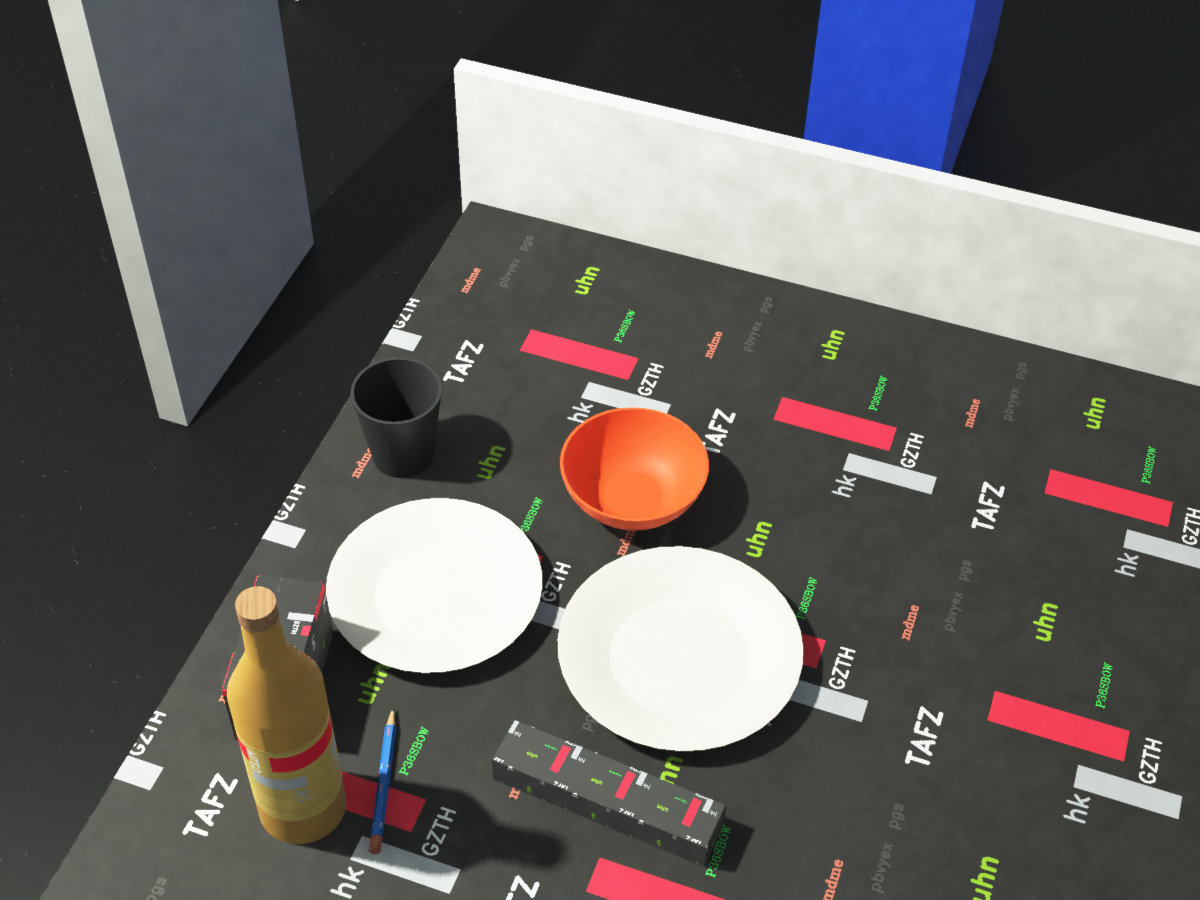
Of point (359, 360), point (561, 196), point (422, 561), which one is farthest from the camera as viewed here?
point (359, 360)

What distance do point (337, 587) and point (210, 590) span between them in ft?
3.941

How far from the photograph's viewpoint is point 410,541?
1.707 m

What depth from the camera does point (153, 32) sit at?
100.63 inches

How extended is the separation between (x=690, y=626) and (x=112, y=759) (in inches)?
50.11

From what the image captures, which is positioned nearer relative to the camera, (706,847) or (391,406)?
(706,847)

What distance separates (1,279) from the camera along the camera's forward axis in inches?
127.87

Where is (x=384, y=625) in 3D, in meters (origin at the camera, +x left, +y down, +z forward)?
(0.203, 0.165, 1.645)

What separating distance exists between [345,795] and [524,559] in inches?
11.47

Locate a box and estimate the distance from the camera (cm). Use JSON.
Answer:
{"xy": [609, 792], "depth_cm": 149.9}

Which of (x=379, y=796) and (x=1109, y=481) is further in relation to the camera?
(x=1109, y=481)

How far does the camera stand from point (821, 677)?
1.619 meters

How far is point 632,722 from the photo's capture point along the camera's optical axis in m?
1.568

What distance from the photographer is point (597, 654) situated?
63.88 inches

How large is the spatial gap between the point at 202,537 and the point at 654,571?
137.8cm

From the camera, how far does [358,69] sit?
3.673m

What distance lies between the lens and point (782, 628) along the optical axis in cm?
163.1

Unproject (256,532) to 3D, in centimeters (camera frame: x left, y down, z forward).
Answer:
(56.4, 13.5, 286.9)
